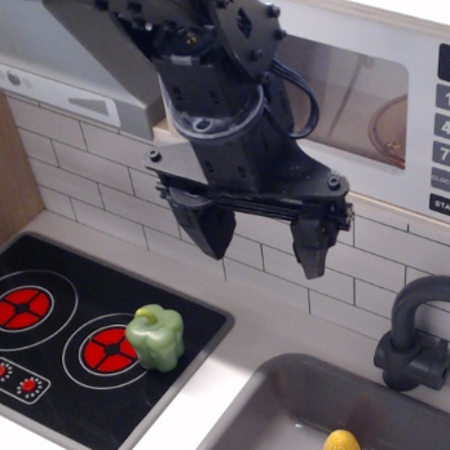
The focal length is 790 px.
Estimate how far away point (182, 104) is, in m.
0.323
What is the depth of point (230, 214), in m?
0.428
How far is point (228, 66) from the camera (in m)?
0.306
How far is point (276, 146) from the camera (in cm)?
36.6
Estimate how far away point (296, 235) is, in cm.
37.6
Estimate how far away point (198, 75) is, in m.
0.305
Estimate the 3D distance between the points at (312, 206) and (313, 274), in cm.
5.0
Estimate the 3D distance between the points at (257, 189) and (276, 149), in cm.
2.2
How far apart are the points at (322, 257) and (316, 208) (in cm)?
3.1
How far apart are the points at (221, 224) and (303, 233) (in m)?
0.066
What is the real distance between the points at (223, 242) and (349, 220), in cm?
8.4
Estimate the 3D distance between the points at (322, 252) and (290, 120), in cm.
6.5
